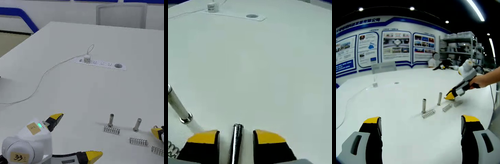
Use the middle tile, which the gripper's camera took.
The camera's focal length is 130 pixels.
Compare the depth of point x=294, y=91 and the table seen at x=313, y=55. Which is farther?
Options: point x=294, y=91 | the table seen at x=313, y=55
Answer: the table seen at x=313, y=55
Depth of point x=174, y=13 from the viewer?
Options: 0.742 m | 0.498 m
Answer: 0.498 m
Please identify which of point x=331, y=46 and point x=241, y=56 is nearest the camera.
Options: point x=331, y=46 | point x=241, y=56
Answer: point x=241, y=56
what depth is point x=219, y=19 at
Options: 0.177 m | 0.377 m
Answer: 0.377 m
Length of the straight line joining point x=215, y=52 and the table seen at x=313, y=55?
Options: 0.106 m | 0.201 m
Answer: 0.201 m
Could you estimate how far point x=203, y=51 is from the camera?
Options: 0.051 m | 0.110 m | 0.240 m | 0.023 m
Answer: 0.240 m
